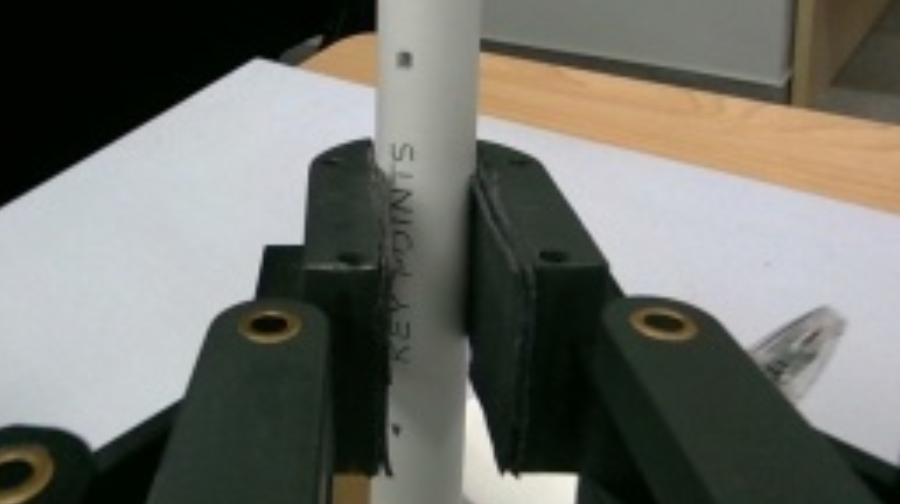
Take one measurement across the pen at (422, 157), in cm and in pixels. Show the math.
Real span ≈ 1.2 cm
Opposite edges: (376, 157), (474, 157)
Span in the image = 474 - 376 = 98 px
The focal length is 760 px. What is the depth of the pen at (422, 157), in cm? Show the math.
Distance = focal length × real span / span in the image = 760 × 1.2 / 98 = 9.3 cm
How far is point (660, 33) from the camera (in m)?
1.423
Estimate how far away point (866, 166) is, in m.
0.342
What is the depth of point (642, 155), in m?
0.352
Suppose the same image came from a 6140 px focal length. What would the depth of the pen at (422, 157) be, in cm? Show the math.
Distance = focal length × real span / span in the image = 6140 × 1.2 / 98 = 75.2 cm
